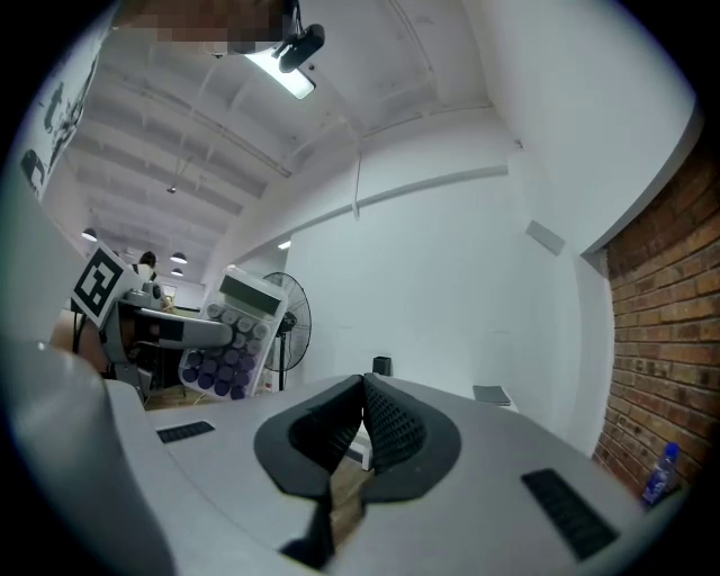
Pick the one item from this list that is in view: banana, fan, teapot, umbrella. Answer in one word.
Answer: Fan
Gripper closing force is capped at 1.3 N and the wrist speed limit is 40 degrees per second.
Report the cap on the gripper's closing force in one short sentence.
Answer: The gripper's closing force is capped at 1.3 N.
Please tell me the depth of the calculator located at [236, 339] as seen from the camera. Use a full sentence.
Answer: The distance from the camera to the calculator located at [236, 339] is 0.17 m.
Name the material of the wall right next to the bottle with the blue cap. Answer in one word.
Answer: Brick
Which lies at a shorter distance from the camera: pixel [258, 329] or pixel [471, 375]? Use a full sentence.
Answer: In the depth comparison of pixel [258, 329] and pixel [471, 375], the closer one is pixel [258, 329].
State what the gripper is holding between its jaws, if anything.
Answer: Nothing; the jaws look empty.
